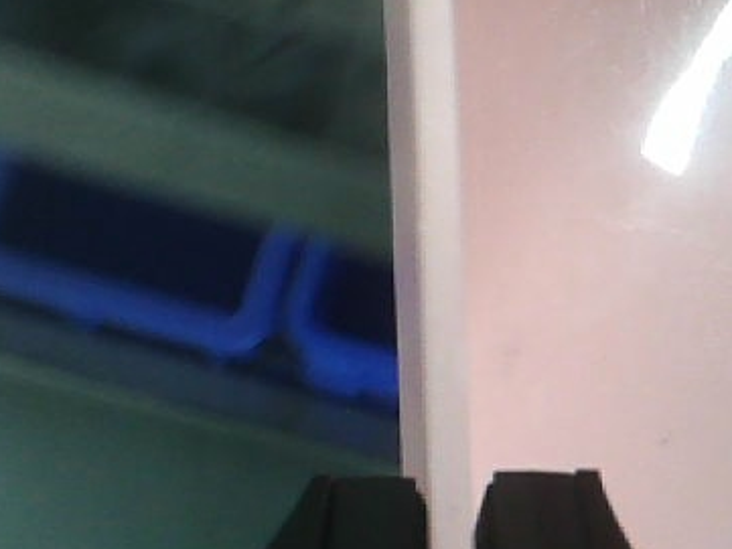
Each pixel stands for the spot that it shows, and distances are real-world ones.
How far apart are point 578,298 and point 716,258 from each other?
31mm

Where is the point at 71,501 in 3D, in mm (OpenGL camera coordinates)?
(-313, -244, -1113)

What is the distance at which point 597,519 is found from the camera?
3.77 inches

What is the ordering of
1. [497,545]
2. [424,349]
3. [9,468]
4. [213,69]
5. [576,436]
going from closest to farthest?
[497,545], [424,349], [576,436], [213,69], [9,468]

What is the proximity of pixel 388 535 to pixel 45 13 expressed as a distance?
0.778 feet

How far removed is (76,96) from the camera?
314mm

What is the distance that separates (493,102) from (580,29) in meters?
0.02

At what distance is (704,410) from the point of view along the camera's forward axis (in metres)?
0.20

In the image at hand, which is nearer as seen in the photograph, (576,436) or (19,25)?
(576,436)

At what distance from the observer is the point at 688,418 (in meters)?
0.20

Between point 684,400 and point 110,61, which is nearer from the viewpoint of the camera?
point 684,400

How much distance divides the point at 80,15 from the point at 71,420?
35.24 inches

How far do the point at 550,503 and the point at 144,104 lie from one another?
0.24 metres

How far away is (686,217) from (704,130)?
1.9 cm

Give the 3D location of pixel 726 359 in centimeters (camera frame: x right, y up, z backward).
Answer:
(7.5, -1.8, -20.3)

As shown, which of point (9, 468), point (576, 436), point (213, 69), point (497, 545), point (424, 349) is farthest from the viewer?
point (9, 468)

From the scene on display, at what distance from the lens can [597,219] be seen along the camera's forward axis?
202 mm

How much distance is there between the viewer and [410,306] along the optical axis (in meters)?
0.13

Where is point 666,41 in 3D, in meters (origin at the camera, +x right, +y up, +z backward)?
(0.062, 0.048, -0.204)

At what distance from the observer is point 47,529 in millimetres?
1105

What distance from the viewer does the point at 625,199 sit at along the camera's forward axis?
203 millimetres

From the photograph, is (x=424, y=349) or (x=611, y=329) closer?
(x=424, y=349)

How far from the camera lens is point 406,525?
0.10m
